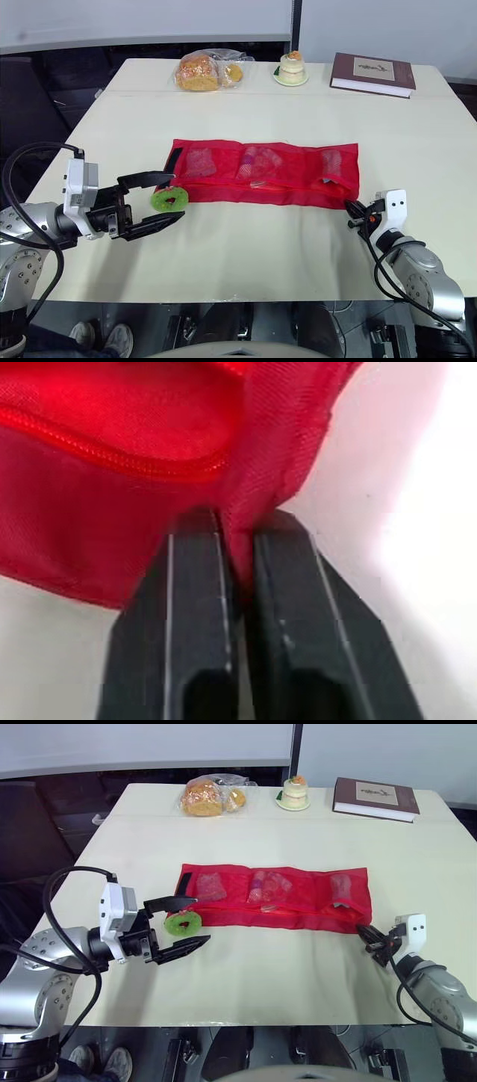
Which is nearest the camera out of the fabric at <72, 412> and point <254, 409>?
point <254, 409>

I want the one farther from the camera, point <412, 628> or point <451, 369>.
point <451, 369>

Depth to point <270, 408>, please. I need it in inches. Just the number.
3.5

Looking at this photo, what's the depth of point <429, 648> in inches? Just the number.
3.7

